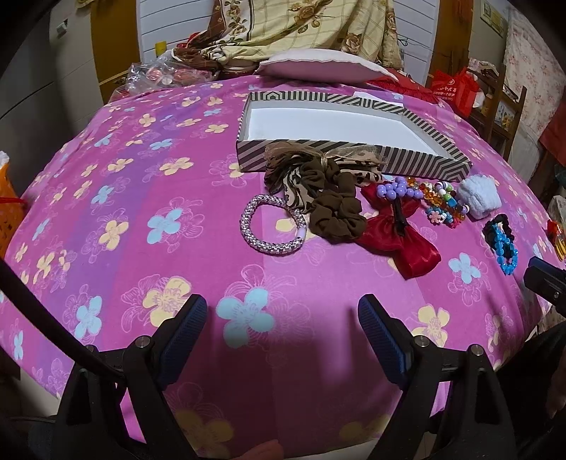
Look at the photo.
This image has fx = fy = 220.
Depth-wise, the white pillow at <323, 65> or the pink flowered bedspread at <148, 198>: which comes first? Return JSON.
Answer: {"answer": "pink flowered bedspread"}
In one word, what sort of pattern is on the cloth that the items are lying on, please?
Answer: Floral
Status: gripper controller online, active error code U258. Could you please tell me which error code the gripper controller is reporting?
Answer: Error code U258
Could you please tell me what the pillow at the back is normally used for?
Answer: It is normally used to support the head while resting or sleeping.
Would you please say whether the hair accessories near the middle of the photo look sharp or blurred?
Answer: They look reasonably sharp and are easy to make out.
